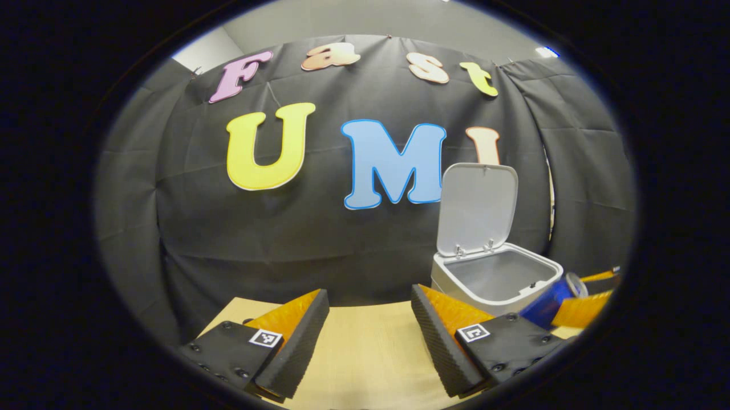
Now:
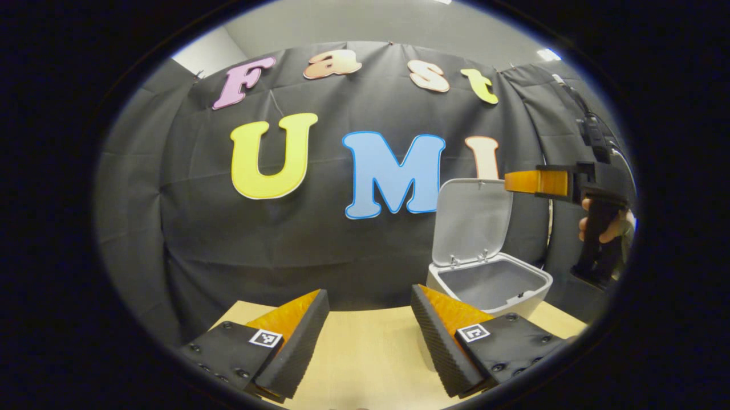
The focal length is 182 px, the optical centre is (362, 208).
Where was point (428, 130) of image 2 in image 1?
[429, 119]
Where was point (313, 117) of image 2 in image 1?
[311, 106]
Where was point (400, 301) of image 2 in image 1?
[403, 295]
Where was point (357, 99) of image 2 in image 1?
[355, 89]
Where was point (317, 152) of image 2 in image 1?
[315, 141]
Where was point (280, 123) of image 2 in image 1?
[277, 113]
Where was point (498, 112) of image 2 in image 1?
[498, 104]
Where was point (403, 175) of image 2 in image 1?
[404, 164]
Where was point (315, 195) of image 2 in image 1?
[313, 185]
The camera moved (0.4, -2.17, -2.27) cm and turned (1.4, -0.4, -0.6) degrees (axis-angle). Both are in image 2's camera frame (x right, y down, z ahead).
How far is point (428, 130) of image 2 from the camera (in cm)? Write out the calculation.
In image 1: (429, 119)
Lens distortion: too large to triangulate
Estimated depth ≈ 63.2 cm
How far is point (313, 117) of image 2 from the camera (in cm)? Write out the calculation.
In image 1: (311, 106)
Lens distortion: too large to triangulate
Estimated depth ≈ 58.5 cm
